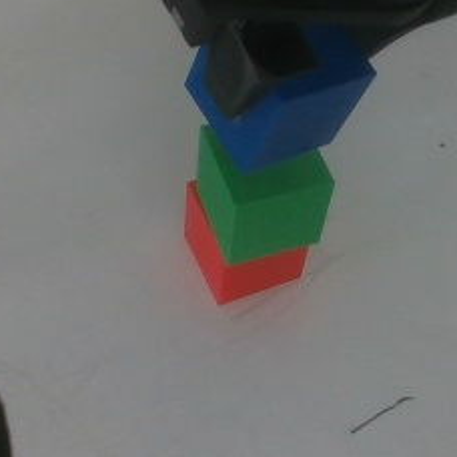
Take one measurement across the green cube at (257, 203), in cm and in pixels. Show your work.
True span ~ 6.4 cm
Edges: (198, 190), (323, 218)
Span in the image = sqrt((323 - 198)**2 + (218 - 190)**2) = 128 px
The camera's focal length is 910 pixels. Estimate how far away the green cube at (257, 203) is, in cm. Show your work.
Depth = focal length * true span / span in the image = 910 * 6.4 / 128 = 45.5 cm
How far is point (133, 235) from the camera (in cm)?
52.3
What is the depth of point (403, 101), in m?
0.614
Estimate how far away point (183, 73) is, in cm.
61.0
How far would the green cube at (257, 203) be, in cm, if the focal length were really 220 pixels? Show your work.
Depth = focal length * true span / span in the image = 220 * 6.4 / 128 = 11.0 cm
